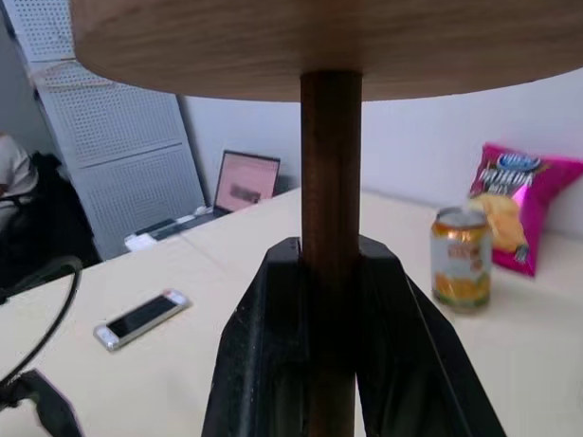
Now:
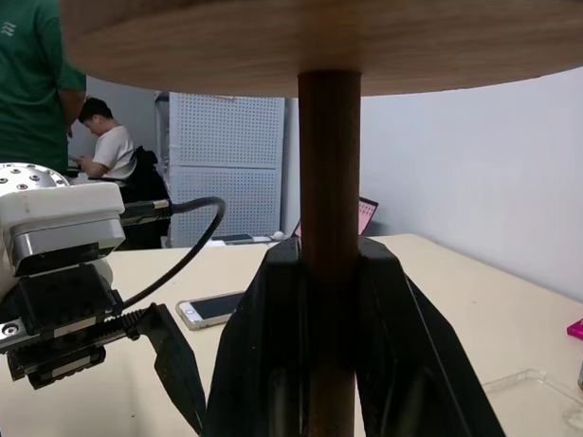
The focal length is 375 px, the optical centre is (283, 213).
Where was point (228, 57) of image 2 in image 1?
on the gripper
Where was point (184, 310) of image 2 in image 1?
[101, 335]
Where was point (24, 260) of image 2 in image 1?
out of view
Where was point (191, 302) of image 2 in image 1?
[108, 325]
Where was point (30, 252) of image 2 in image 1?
out of view
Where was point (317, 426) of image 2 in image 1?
on the gripper
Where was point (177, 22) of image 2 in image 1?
on the gripper
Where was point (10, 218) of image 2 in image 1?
out of view
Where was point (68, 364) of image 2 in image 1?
out of view
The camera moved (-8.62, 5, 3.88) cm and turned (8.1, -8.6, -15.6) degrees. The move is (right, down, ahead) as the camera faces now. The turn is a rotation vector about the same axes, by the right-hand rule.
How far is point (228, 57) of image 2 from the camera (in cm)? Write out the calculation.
In image 1: it moves with the camera, so can't triangulate
Estimated depth ≈ 6.5 cm
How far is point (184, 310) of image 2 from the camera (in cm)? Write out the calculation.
In image 1: (101, 335)
Lens distortion: small
Without the rotation = (101, 335) rotated by (-8.1, 8.6, 15.6) degrees = (127, 340)
Disparity in x = 127 − 184 = -57 px
Pixels from centre = 127 − 283 = -156 px
Depth = (focal length × move right − pixels from centre × move ahead) ÷ disparity = (375 × (-8.62) − (-156) × 3.88) ÷ (-57) = (-3232.5 − (-605.28)) ÷ (-57) = -2627.22 ÷ (-57) = 46.1 cm
